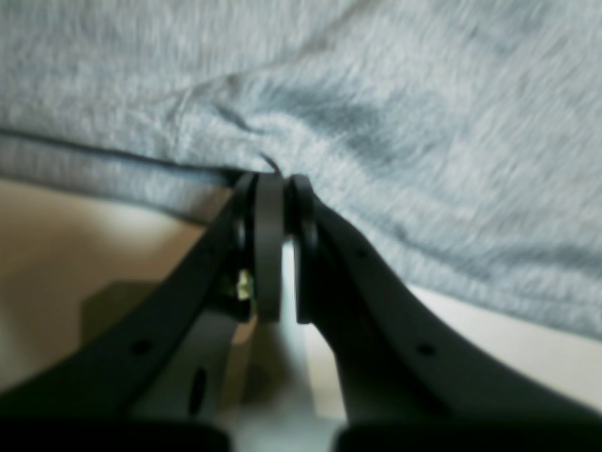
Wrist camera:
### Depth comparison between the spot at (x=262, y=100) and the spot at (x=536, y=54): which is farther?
The spot at (x=536, y=54).

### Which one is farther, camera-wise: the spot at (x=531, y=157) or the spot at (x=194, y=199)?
The spot at (x=531, y=157).

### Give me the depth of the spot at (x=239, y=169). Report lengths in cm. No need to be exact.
12 cm.

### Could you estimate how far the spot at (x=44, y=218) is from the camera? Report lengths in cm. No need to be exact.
12 cm.

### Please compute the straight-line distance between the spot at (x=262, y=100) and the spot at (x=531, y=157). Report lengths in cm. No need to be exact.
11 cm.

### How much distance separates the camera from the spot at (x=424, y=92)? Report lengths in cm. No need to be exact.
13 cm.

